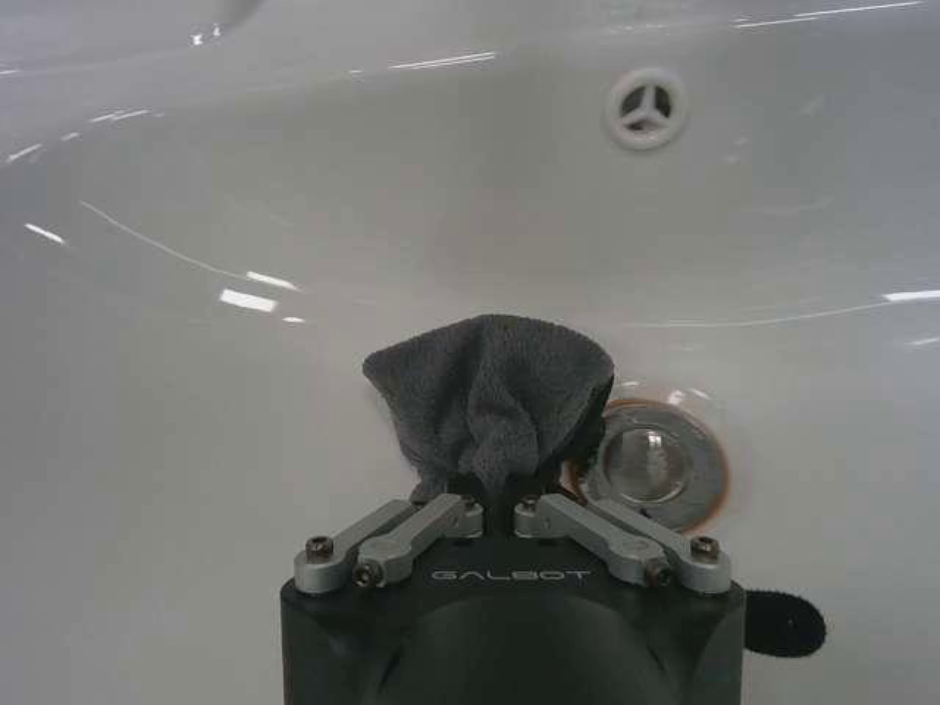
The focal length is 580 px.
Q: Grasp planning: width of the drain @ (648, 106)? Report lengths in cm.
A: 2.8 cm
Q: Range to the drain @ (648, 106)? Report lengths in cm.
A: 20.3 cm
